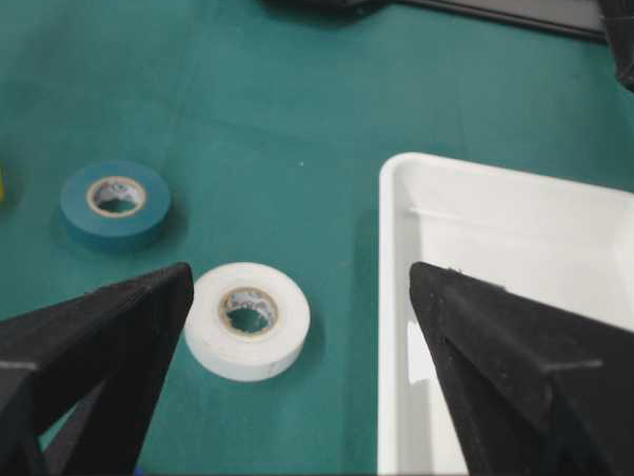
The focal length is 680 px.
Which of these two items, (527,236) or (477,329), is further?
(527,236)

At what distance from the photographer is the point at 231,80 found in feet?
1.916

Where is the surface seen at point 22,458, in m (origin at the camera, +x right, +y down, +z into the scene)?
(-0.036, 0.027, 0.082)

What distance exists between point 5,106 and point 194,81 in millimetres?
148

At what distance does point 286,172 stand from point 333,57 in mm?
170

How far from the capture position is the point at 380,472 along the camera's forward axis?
0.336m

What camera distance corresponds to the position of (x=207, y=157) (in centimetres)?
51.5

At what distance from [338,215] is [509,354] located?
15.86 inches

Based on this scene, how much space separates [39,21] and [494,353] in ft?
1.926

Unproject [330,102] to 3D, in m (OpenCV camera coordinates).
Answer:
(0.011, -0.116, 0.591)

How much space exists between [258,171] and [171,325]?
38.1cm

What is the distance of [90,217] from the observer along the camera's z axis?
17.06 inches

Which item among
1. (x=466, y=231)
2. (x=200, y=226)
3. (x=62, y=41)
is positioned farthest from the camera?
(x=62, y=41)

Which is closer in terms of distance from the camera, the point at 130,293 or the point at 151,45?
the point at 130,293

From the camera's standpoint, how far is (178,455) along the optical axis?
358 mm

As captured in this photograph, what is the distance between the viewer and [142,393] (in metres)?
0.126

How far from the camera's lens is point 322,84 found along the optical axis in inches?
23.83

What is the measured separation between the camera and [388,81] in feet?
2.062

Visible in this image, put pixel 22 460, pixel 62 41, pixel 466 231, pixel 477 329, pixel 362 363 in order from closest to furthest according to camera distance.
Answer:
pixel 22 460, pixel 477 329, pixel 362 363, pixel 466 231, pixel 62 41

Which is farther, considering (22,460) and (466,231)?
(466,231)

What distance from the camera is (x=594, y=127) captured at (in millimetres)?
642

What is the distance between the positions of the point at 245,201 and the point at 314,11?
28.3 centimetres

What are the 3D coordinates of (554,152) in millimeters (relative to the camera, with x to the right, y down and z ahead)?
(209, -76, 604)
